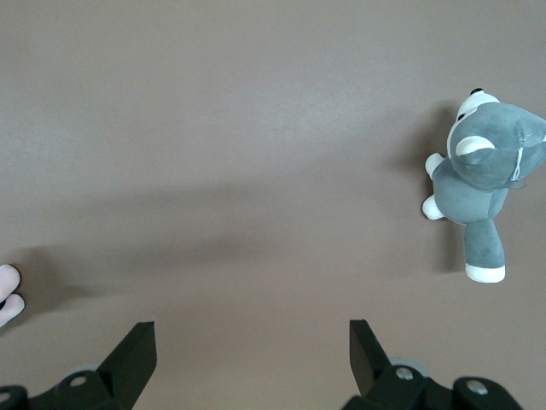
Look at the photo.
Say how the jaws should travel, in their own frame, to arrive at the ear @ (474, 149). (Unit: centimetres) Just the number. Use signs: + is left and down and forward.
[-25.4, -10.1, +24.3]

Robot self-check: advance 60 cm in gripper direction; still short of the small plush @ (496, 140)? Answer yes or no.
no

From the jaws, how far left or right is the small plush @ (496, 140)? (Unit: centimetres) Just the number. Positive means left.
-27.9

